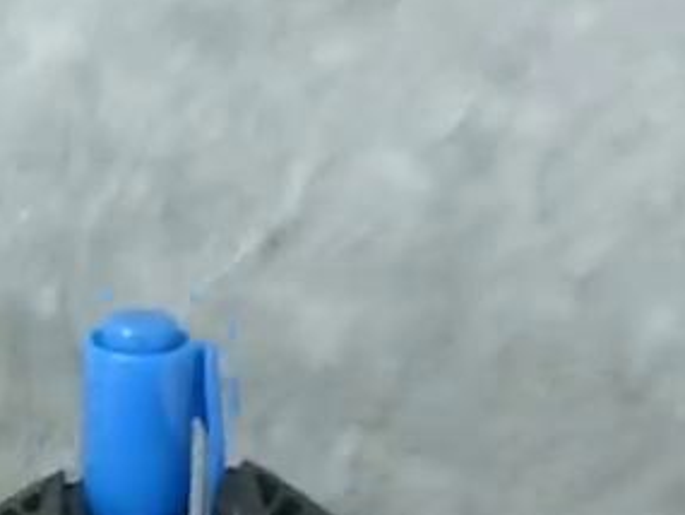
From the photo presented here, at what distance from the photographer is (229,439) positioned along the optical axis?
0.17m

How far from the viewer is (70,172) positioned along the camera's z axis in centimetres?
17.0

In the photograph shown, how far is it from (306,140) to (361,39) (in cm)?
1.7

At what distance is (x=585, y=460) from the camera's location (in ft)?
0.56

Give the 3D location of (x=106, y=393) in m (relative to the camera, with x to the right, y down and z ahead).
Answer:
(-0.027, 0.015, 0.122)

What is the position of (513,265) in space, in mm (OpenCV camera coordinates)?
(26, 1, 173)

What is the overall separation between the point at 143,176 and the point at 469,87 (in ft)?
0.17

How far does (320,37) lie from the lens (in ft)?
0.57

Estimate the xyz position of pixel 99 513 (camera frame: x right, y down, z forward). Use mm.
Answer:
(-28, 30, 123)

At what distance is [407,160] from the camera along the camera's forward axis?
0.566 ft

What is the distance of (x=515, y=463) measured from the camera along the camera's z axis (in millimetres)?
171

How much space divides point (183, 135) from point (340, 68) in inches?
1.03

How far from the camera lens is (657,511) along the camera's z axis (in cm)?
17.2

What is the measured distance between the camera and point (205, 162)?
0.561ft

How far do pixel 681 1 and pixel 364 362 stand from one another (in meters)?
0.07

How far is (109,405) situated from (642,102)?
97mm

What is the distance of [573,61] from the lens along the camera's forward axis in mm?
174

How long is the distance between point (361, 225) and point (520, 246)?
0.080ft
